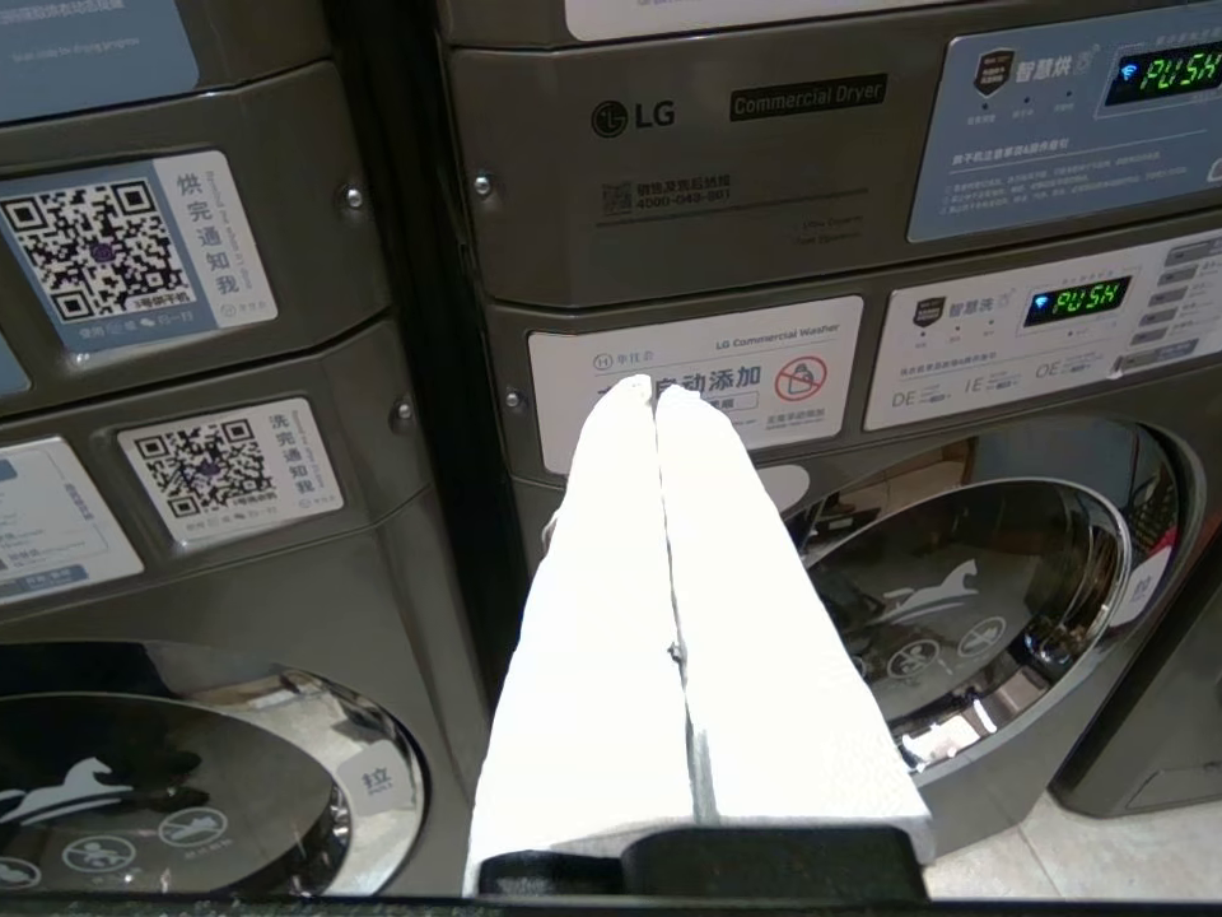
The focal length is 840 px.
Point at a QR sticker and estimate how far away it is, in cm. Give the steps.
Position in the image: (234, 469)
Endpoints: (148, 489), (325, 453)
Size in the image = sqrt((325 - 148)^2 + (489 - 453)^2) = 181 px
Physical size: about 9.7 cm
Distance = focal length * physical size / size in the image = 840 * 9.7 / 181 = 45.0 cm
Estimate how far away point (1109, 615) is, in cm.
81.1
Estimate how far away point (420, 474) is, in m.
0.537
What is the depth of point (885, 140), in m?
0.411
